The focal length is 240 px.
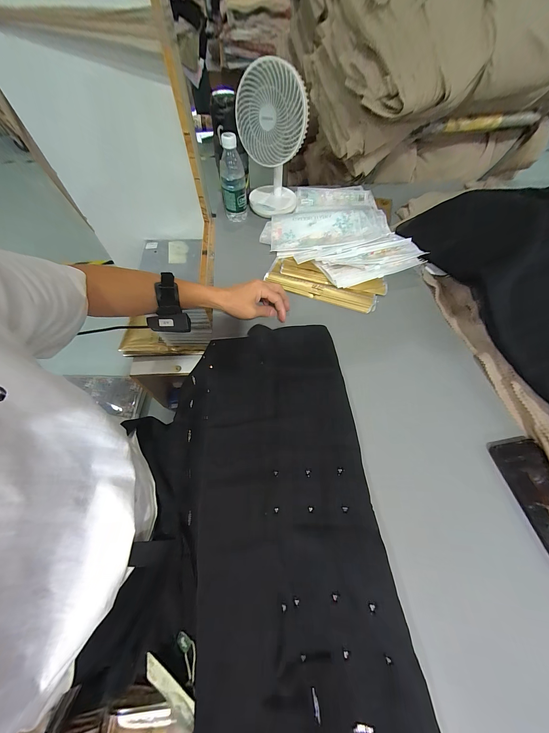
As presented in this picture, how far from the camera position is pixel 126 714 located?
56.7 centimetres

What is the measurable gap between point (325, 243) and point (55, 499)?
65.3 cm

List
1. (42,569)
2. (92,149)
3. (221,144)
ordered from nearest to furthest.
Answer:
1. (42,569)
2. (221,144)
3. (92,149)

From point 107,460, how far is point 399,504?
436 millimetres

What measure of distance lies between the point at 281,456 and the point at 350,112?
85.4cm

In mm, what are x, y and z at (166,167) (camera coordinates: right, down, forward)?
(-278, -507, 609)

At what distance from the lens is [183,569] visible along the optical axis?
0.345m

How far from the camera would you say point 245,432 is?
38.5 centimetres

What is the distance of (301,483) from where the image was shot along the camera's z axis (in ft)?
1.153

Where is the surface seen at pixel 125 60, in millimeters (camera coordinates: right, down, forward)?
(-261, -532, 417)

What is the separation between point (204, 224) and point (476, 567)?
874 millimetres

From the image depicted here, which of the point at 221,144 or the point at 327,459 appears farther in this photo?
the point at 221,144

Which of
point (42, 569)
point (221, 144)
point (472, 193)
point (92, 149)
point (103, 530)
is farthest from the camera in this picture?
point (92, 149)

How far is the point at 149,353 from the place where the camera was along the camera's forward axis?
851 millimetres

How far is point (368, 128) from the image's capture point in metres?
0.592

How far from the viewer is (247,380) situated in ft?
1.438

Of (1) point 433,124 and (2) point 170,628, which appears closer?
(2) point 170,628

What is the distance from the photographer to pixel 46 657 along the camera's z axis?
0.242 m

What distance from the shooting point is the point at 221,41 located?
1.571 meters

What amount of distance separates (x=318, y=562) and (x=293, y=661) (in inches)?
3.68

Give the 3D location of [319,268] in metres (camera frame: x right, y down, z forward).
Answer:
(0.104, -0.227, 0.553)

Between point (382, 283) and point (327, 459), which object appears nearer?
point (327, 459)

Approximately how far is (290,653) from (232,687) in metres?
0.069
